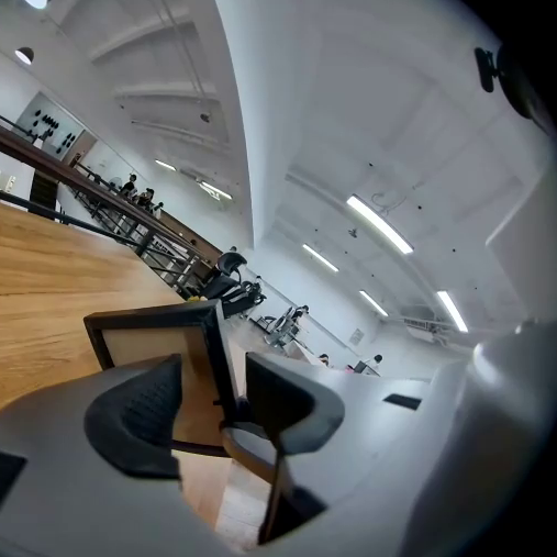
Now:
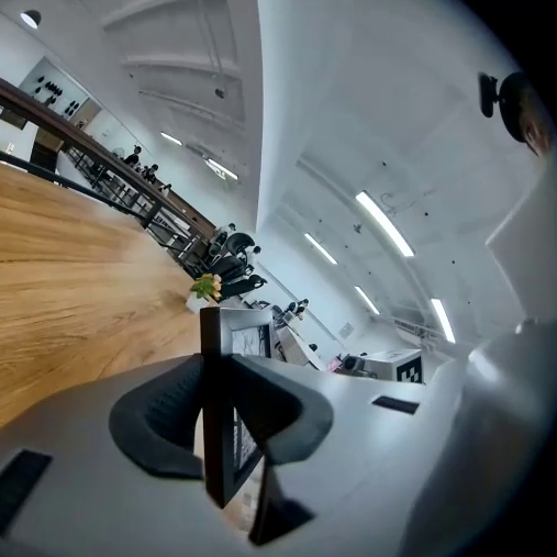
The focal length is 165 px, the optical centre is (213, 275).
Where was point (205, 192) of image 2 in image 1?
[202, 214]
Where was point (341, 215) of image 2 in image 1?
[335, 222]
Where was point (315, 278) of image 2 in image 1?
[319, 287]
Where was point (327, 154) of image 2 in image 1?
[314, 164]
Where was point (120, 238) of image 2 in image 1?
[109, 268]
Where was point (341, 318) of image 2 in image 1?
[349, 324]
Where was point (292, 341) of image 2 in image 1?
[300, 354]
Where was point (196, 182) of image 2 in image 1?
[192, 205]
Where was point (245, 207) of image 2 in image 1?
[242, 224]
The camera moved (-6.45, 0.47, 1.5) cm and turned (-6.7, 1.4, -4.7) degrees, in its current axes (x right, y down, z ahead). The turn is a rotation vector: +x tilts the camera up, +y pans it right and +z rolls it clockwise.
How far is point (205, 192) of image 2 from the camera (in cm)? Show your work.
Match in image 1: (202, 214)
Lens distortion: small
Without the rotation = (202, 214) rotated by (6.7, -1.4, 4.7) degrees = (203, 190)
Parallax in x = 203 − 205 = -2 px, too small to triangulate
Estimated depth ≈ 521.5 cm
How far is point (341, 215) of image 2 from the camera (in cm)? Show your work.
Match in image 1: (335, 222)
Lens distortion: too large to triangulate
Estimated depth ≈ 316.3 cm
